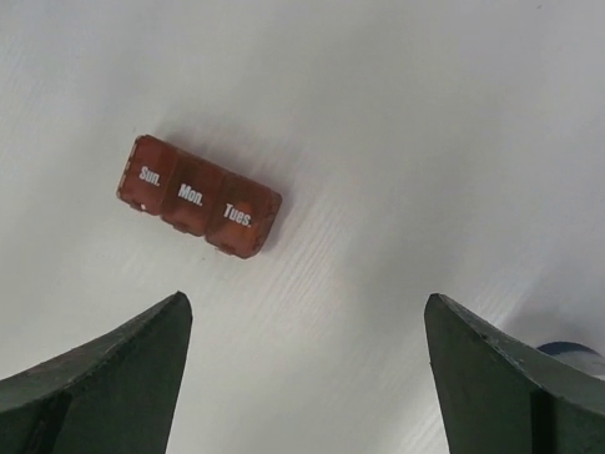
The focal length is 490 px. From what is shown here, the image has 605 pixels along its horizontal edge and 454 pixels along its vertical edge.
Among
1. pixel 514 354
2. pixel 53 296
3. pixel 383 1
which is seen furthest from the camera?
pixel 53 296

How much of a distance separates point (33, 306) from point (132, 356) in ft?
0.841

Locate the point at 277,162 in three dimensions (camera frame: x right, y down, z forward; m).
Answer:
(-0.014, -0.036, 0.275)

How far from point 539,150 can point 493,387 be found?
18.3cm

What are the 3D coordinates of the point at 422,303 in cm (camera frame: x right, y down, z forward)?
(6.3, 4.1, 25.5)

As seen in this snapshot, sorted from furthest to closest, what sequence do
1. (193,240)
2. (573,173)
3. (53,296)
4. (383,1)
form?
(53,296) > (193,240) > (383,1) > (573,173)

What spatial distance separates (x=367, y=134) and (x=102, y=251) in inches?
6.88

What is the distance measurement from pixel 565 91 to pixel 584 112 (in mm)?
14

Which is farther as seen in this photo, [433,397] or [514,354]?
[433,397]

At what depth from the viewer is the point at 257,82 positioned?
0.910ft

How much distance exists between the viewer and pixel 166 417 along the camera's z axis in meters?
0.124

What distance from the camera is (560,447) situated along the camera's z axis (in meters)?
0.067

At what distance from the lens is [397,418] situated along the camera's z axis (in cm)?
25.9

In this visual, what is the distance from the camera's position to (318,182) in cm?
26.9

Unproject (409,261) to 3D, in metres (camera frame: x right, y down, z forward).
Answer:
(0.057, 0.018, 0.257)

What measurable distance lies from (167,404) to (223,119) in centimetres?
19.1

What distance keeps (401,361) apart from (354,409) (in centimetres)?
3.8

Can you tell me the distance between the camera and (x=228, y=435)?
0.929 ft

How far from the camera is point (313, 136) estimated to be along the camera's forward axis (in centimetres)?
26.9

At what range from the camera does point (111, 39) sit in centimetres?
30.1

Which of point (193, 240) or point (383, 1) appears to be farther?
point (193, 240)

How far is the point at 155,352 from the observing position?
0.380 ft

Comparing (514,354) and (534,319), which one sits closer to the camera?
(514,354)
